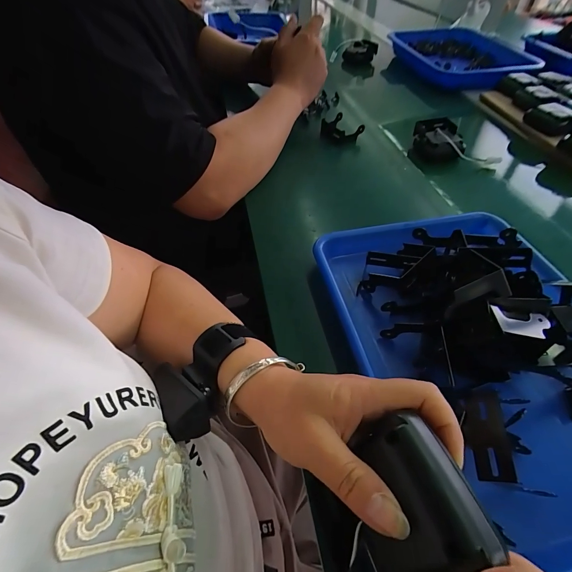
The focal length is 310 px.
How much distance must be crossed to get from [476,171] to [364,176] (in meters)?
0.190

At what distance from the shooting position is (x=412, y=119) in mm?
669

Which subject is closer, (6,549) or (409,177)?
(6,549)

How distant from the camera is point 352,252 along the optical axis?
0.387 m

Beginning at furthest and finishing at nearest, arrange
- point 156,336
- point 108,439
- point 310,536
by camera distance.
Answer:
1. point 310,536
2. point 156,336
3. point 108,439

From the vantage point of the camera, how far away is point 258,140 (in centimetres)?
45.9

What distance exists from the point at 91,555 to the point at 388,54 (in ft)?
3.781

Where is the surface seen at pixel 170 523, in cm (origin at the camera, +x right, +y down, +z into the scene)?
(-6.7, 13.7, 17.9)

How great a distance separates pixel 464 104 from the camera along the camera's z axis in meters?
0.734

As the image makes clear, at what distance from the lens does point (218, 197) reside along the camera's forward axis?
43.5 cm

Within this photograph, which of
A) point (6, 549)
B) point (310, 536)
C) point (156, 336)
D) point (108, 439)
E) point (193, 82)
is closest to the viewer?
point (6, 549)

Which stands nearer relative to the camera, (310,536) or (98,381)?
(98,381)

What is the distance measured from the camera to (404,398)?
17.3cm

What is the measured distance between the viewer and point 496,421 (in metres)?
0.250

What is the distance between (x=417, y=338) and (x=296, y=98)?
45.8 centimetres

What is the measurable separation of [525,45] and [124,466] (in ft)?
4.150

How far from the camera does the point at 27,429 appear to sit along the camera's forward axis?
14.8 centimetres

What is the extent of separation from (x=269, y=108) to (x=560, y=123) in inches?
20.09

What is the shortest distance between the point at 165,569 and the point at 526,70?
100.9cm

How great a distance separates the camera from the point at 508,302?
10.35 inches

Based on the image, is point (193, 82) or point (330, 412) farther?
point (193, 82)

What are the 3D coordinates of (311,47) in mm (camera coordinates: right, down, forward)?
(43, -397, 519)

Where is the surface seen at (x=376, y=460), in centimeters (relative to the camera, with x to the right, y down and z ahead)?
(4.7, 9.0, 16.0)
